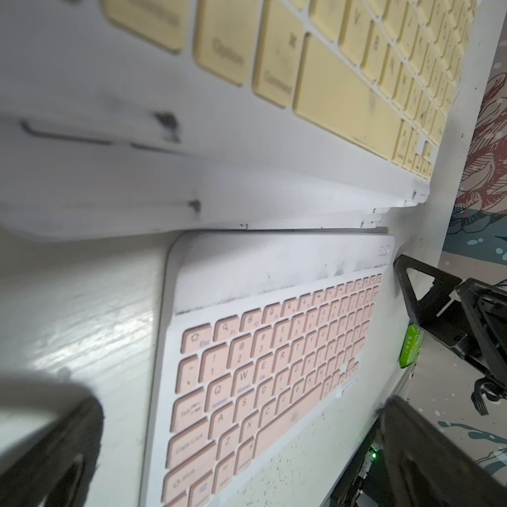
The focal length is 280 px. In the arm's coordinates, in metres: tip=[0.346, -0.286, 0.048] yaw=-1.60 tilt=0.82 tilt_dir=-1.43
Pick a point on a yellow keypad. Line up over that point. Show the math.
Yellow keypad: at (280, 32)
Where the gripper would land: (183, 362)
Gap right in the picture ~ 0.014 m
Gap up in the picture ~ 0.102 m
Picture right, in the arm's axes = (cos(yaw), sin(yaw)) = (cos(-1.60), sin(-1.60)) = (-0.029, -1.000)
Picture up, in the arm's axes = (-sin(yaw), cos(yaw)) = (1.000, -0.029)
Move = gap right * picture right + gap up * picture up = 0.014 * (-0.029, -1.000) + 0.102 * (1.000, -0.029) = (0.102, -0.017) m
New position = tip + move = (0.346, -0.286) + (0.102, -0.017) = (0.448, -0.303) m
Distance to move = sqrt(0.102**2 + (-0.017)**2) = 0.103 m
Lined up to begin with (within 0.02 m)? 0.103 >= 0.02, so no
